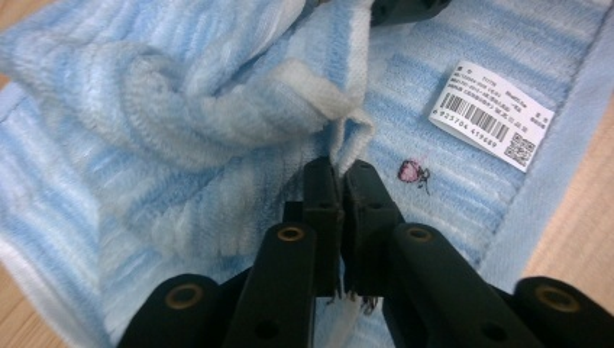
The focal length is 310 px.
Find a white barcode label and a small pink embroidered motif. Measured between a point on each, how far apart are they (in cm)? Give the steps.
White barcode label: at (494, 118), depth ≈ 11.0 cm
Small pink embroidered motif: at (409, 173), depth ≈ 11.9 cm
Difference across the image ≈ 3.4 cm
Depth difference = 11.9 − 11.0 = 0.9 cm
Distance = √(difference across the image² + depth difference²) = √(3.4² + 0.9²) = 3.5 cm
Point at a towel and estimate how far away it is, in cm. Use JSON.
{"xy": [165, 94], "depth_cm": 9.3}
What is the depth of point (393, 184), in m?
0.12
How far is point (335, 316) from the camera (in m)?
0.10
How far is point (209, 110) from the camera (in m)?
0.09
